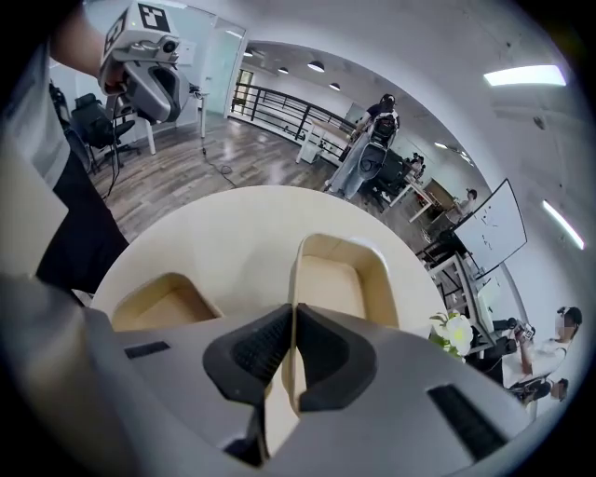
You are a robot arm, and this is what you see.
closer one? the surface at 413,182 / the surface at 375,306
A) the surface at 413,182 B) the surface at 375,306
B
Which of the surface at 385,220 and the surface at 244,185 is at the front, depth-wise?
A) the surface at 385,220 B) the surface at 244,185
B
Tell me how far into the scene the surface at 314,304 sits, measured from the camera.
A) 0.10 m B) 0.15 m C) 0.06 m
B
